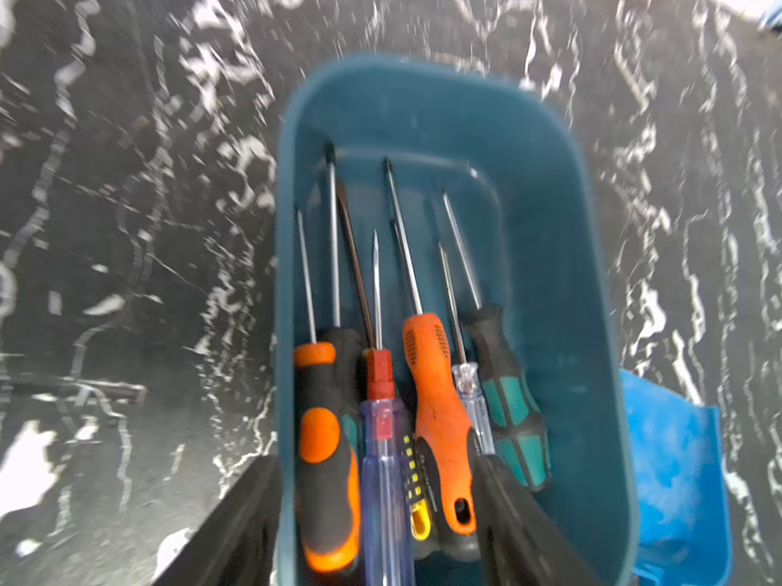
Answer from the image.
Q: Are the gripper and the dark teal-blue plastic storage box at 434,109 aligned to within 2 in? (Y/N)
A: N
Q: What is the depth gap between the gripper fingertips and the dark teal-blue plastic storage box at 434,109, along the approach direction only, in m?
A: 0.160 m or so.
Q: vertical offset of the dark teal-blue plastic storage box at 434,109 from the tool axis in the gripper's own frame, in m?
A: It's 0.071 m up in the gripper's frame.
